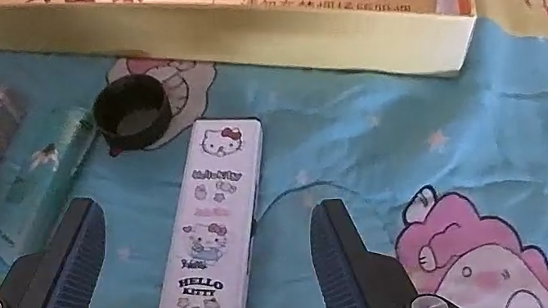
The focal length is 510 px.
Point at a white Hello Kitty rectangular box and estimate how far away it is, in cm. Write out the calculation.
Position in the image: (213, 228)
Endpoints: (173, 222), (252, 231)
Span in pixels = √((252 - 173)² + (231 - 222)²) = 80 px
Real span ≈ 2.5 cm
Depth = focal length × real span / span in pixels = 510 × 2.5 / 80 = 15.9 cm
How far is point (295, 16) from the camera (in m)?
0.181
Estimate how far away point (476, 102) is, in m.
0.174
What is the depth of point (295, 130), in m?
0.183
